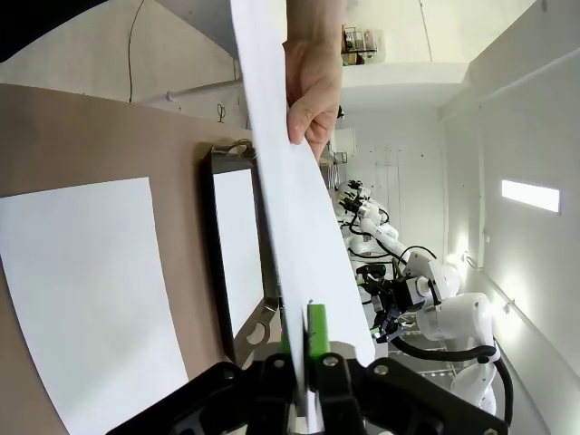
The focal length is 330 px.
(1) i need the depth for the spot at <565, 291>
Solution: About 1.833 m.
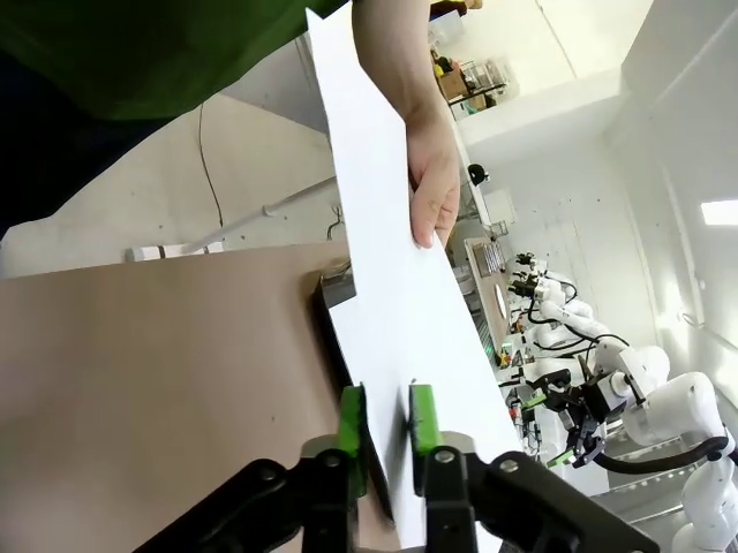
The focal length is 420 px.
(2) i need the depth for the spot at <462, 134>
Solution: About 3.831 m.
